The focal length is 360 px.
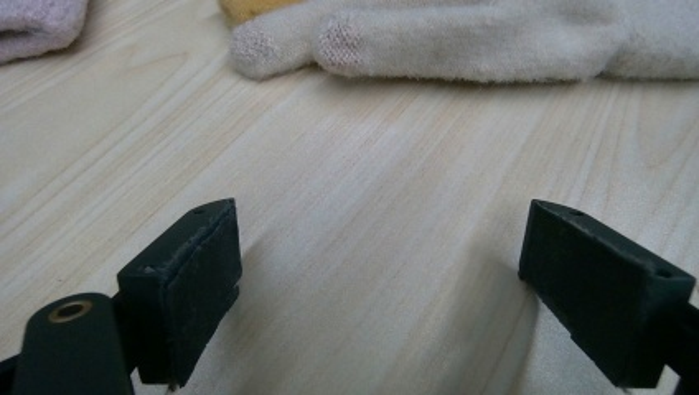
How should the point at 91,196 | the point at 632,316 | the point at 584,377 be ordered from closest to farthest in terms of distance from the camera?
the point at 632,316 < the point at 584,377 < the point at 91,196

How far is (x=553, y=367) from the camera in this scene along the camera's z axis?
0.300 ft

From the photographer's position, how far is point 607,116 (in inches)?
5.13

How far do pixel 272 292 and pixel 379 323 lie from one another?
3.1 centimetres

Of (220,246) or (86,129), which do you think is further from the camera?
(86,129)

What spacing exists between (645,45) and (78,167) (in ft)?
0.655

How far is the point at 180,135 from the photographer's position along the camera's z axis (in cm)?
12.5

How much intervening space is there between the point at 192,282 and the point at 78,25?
134 mm

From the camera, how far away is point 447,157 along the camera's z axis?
0.122 metres

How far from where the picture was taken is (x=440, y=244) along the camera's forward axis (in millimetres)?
107

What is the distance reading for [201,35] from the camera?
0.150 metres

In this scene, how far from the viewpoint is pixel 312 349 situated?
93 millimetres

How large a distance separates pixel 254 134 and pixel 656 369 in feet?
0.393

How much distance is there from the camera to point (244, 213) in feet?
0.366

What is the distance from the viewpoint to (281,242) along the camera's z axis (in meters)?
0.107

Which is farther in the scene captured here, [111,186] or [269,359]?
[111,186]

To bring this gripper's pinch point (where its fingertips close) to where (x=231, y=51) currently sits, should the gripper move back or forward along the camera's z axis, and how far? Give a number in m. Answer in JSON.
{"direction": "forward", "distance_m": 0.024}

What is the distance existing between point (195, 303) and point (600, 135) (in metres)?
0.139

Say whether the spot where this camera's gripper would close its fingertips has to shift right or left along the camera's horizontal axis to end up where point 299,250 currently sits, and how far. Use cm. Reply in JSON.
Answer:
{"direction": "left", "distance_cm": 2.4}

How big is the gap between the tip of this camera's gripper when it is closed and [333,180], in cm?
2.0

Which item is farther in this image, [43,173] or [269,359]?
[43,173]

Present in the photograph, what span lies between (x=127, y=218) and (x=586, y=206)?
0.144m

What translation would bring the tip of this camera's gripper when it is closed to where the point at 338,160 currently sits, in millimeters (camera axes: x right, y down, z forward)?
(-13, -20, 7)

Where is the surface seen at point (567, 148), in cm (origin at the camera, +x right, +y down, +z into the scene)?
(7.6, -1.7, 12.4)

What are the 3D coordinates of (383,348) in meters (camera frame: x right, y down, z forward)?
(0.009, 0.039, 0.094)

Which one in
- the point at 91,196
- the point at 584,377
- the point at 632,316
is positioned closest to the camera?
the point at 632,316

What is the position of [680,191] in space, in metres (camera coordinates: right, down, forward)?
(0.108, -0.002, 0.116)
